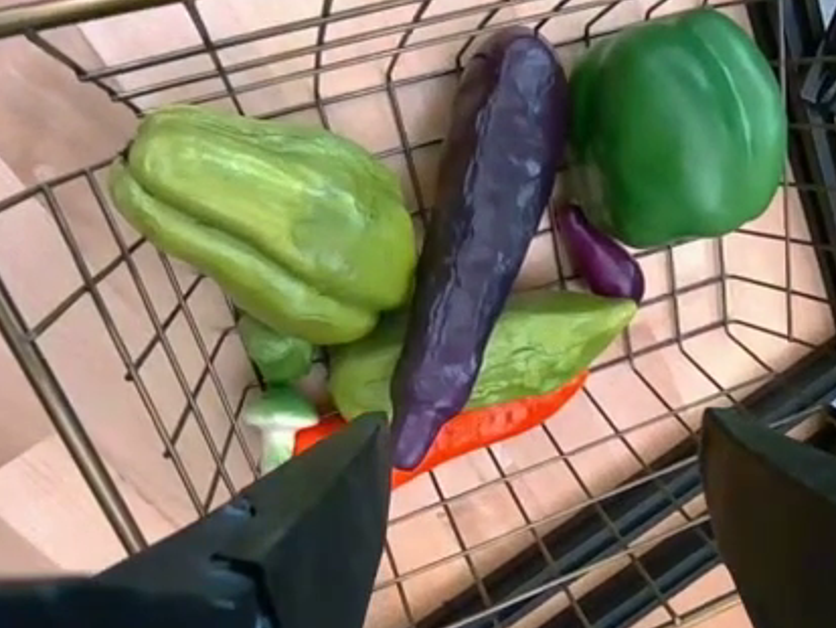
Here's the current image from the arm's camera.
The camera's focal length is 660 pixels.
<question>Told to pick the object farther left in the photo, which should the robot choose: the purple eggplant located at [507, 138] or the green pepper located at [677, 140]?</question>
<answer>the purple eggplant</answer>
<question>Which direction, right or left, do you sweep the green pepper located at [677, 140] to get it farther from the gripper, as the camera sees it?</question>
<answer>right</answer>
